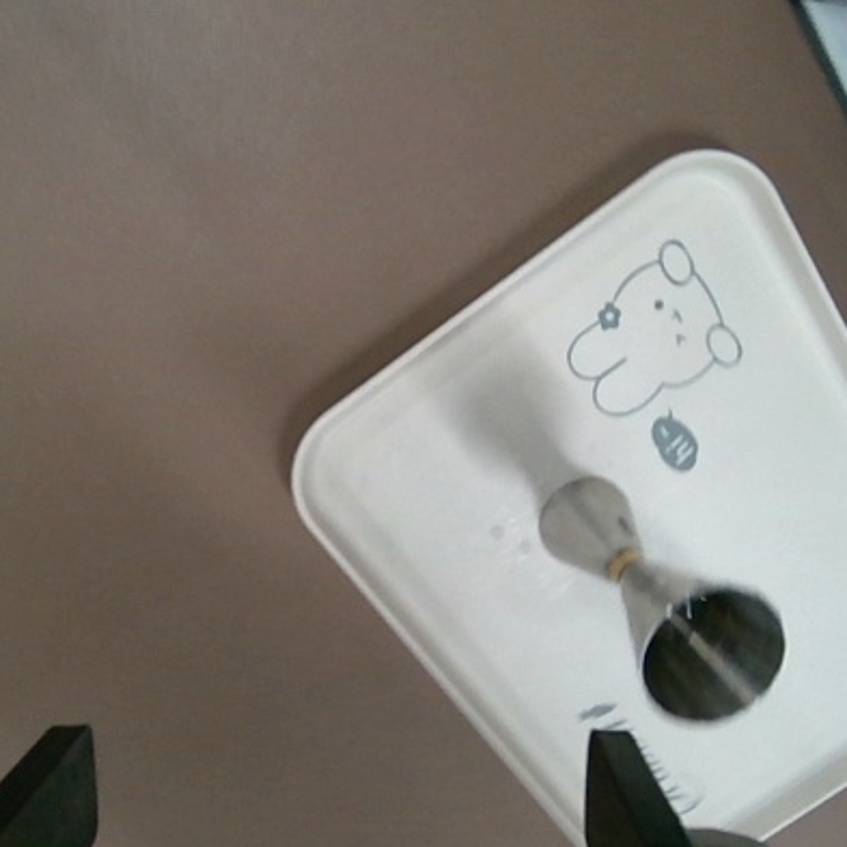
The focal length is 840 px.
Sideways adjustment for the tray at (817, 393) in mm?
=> 190 right
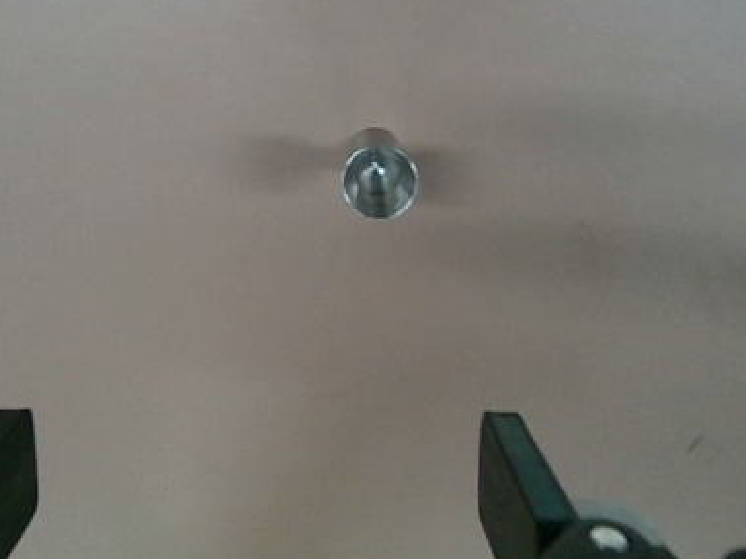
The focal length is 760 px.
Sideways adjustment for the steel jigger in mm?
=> 55 right
